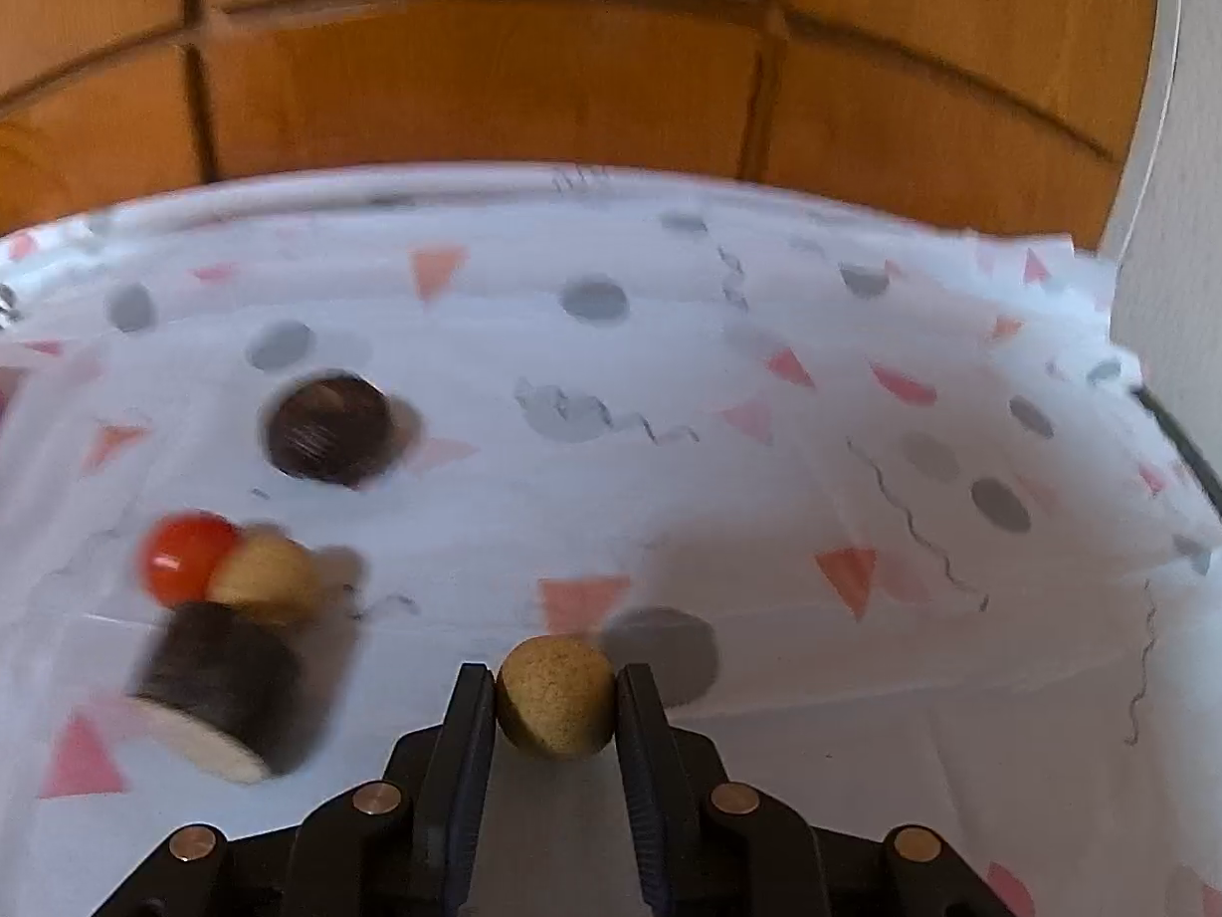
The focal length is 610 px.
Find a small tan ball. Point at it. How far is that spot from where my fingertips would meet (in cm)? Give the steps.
Where the fingertips would meet: pixel (557, 686), depth ≈ 12.9 cm
Small tan ball: pixel (557, 683), depth ≈ 11.1 cm
Forward = object depth − fingertip depth = 11.1 − 12.9 = -1.8 cm
Right of the fingertips ≈ 0.0 cm
Down from the fingertips ≈ -0.6 cm
Total distance = √(forward² + right² + down²) = √((-1.8)² + 0.0² + (-0.6)²) = 1.9 cm
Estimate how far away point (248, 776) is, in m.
0.110
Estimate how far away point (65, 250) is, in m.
0.313
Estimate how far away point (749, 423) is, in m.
0.218
